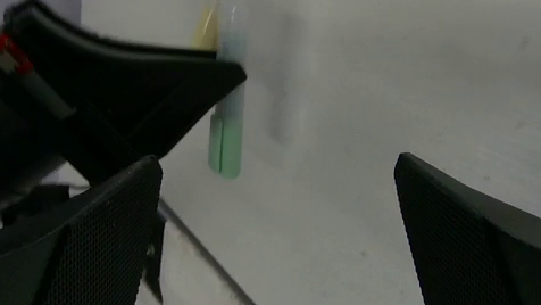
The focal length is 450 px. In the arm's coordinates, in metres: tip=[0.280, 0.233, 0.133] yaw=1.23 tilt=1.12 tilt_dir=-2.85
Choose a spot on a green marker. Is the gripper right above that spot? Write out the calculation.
Green marker: at (226, 135)
Going straight down, the gripper lands at: (467, 122)
Gap right in the image ≈ -0.137 m
Gap up in the image ≈ -0.018 m
Image right, in the arm's axes = (cos(yaw), sin(yaw)) = (cos(1.23), sin(1.23)) = (0.334, 0.942)
Image up, in the arm's axes = (-sin(yaw), cos(yaw)) = (-0.942, 0.334)
Move = gap right × image right + gap up × image up = -0.137 × (0.334, 0.942) + (-0.018) × (-0.942, 0.334) = (-0.029, -0.135) m
New position = tip + move = (0.280, 0.233) + (-0.029, -0.135) = (0.251, 0.098) m
Distance to move = √((-0.029)² + (-0.135)²) = 0.138 m
Lined up (within 0.02 m)? 0.138 ≥ 0.02, so no
